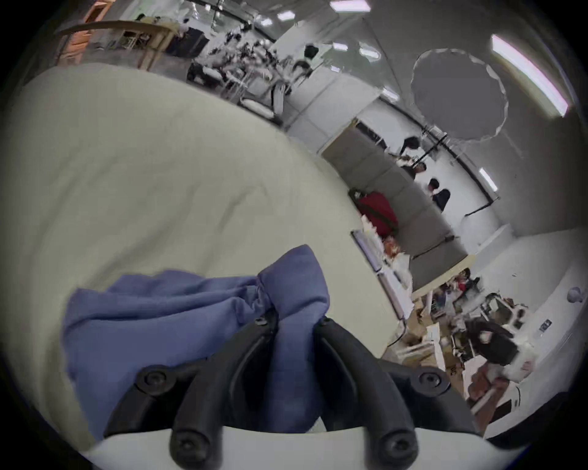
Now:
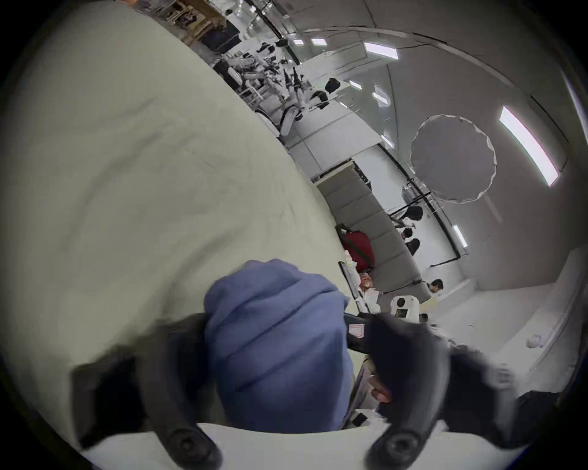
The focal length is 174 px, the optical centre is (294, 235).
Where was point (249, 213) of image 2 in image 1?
[183, 215]
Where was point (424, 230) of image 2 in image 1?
[451, 178]
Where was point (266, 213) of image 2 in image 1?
[216, 206]
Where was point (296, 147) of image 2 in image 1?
[296, 122]
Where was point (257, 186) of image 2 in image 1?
[206, 179]
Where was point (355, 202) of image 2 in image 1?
[365, 162]
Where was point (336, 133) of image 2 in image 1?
[333, 98]
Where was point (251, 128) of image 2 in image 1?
[216, 119]
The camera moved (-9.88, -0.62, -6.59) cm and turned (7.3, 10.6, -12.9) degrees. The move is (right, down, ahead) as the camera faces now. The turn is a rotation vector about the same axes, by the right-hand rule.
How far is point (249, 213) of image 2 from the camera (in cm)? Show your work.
Match in image 1: (183, 215)
Lens distortion: too large to triangulate
Depth ≈ 22.6 cm
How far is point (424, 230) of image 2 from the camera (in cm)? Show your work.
Match in image 1: (451, 178)
Lens distortion: too large to triangulate
Depth ≈ 571.4 cm
